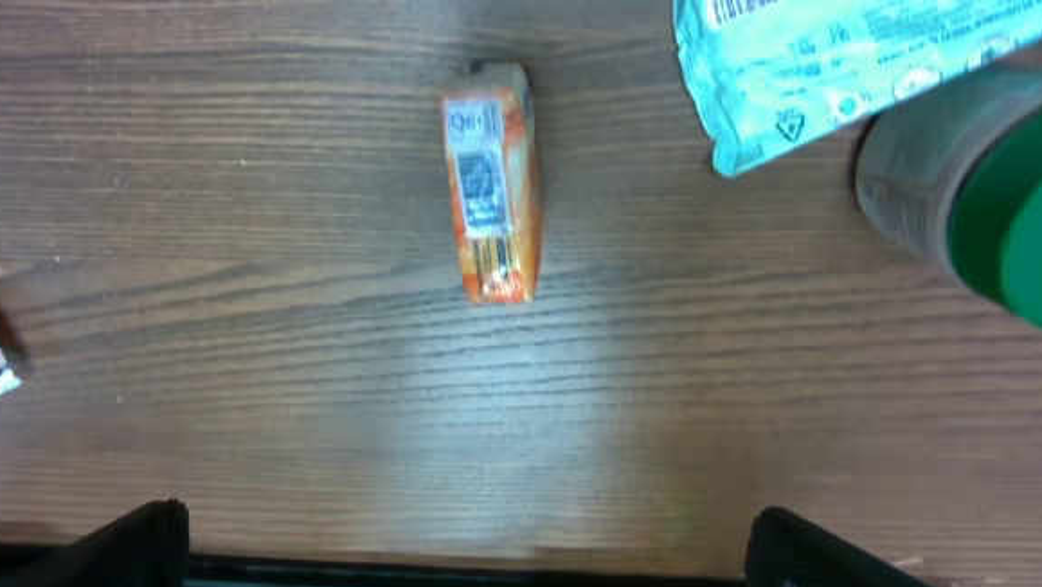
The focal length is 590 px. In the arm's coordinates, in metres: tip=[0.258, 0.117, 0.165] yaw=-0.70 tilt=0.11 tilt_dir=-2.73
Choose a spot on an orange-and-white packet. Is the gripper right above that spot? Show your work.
Orange-and-white packet: pixel (486, 99)
Where the gripper would land: (492, 247)
Gap right in the image ≈ -0.002 m
Gap up in the image ≈ 0.046 m
Image right, in the arm's axes = (cos(yaw), sin(yaw)) = (cos(-0.70), sin(-0.70)) = (0.765, -0.644)
Image up, in the arm's axes = (-sin(yaw), cos(yaw)) = (0.644, 0.765)
Move = gap right * image right + gap up * image up = -0.002 * (0.765, -0.644) + 0.046 * (0.644, 0.765) = (0.028, 0.036) m
Target = tip + move = (0.258, 0.117) + (0.028, 0.036) = (0.286, 0.153) m
Distance to move = sqrt(0.028^2 + 0.036^2) = 0.046 m
Lined up (within 0.02 m)? 0.046 >= 0.02, so no
